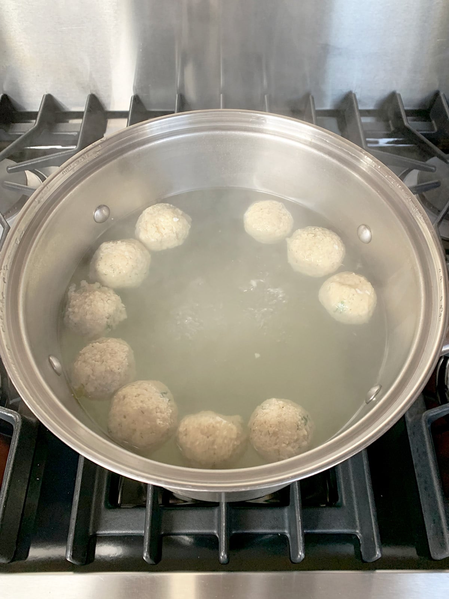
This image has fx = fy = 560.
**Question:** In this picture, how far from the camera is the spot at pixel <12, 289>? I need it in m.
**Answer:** 0.360 metres

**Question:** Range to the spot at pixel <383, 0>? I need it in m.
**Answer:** 0.464 metres

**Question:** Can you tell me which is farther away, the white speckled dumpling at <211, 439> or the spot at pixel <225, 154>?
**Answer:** the spot at pixel <225, 154>

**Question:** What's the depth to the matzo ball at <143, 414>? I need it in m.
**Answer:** 0.379 metres

